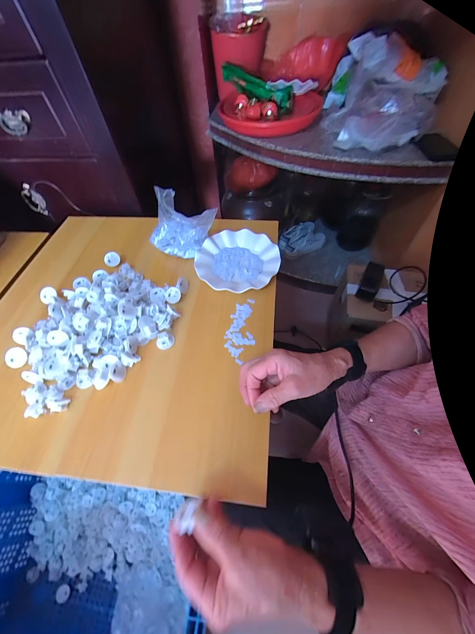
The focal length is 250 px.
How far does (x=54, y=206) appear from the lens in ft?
2.46

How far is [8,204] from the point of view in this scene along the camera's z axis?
841 millimetres

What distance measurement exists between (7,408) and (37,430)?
9.0 centimetres

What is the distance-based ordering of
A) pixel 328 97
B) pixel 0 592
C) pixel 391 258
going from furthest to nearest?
1. pixel 391 258
2. pixel 328 97
3. pixel 0 592

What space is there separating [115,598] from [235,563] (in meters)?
0.73

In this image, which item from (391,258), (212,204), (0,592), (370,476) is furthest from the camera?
(212,204)

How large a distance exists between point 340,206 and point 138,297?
101.8cm

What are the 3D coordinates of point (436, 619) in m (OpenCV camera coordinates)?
(0.193, 0.293, 0.240)

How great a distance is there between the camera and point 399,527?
35.0cm

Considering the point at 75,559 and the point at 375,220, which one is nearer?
the point at 75,559

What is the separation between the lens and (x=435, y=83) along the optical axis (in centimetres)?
69.8

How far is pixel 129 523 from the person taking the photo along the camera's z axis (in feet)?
2.20

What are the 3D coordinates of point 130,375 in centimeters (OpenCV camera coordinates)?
(-18.3, 10.0, 42.2)

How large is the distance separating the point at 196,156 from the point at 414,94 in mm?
762

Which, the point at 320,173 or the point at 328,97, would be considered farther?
the point at 328,97

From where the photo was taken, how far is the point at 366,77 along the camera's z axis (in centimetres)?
67.7

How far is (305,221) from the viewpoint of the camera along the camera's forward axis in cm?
131.6

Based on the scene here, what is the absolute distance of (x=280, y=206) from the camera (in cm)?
121.4

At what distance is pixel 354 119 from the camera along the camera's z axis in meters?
0.68

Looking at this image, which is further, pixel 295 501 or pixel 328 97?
pixel 328 97

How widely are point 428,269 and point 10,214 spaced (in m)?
1.45

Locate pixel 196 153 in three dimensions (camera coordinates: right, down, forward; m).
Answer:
(-0.173, -0.688, 1.036)

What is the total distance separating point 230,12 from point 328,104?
479 millimetres
